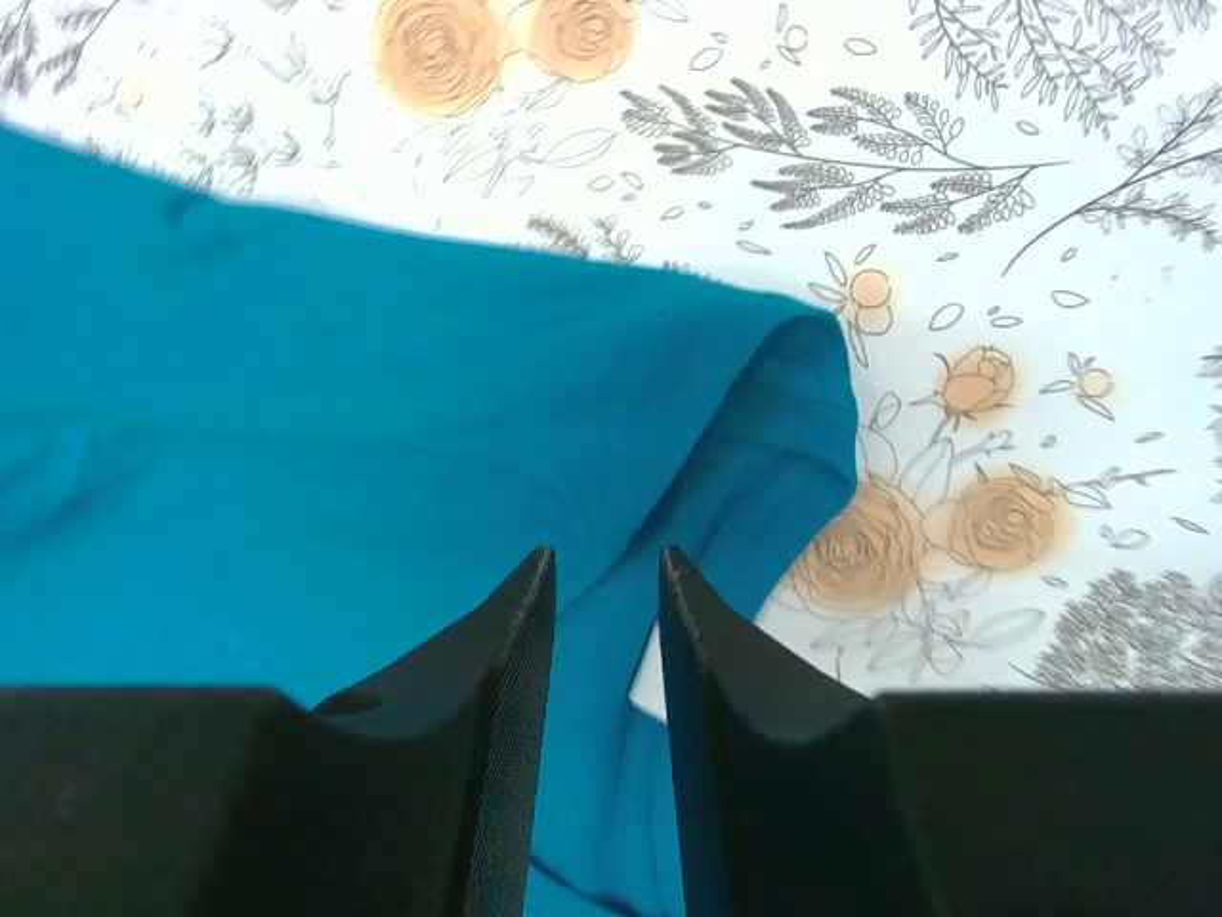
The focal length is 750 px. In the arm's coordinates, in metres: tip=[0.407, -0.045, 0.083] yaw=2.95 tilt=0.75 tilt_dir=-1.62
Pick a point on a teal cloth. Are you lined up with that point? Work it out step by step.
Teal cloth: pixel (291, 430)
Where the gripper would land if lowered straight down: (638, 505)
Gap right in the image: about -0.104 m
Gap up in the image: about 0.020 m
Image right, in the arm's axes = (cos(yaw), sin(yaw)) = (cos(2.95), sin(2.95)) = (-0.982, 0.190)
Image up, in the arm's axes = (-sin(yaw), cos(yaw)) = (-0.190, -0.982)
Move = gap right * image right + gap up * image up = -0.104 * (-0.982, 0.190) + 0.020 * (-0.190, -0.982) = (0.098, -0.039) m
Target = tip + move = (0.407, -0.045) + (0.098, -0.039) = (0.505, -0.084) m
Length of the move = sqrt(0.098^2 + (-0.039)^2) = 0.105 m
Lined up (within 0.02 m)? 0.105 >= 0.02, so no
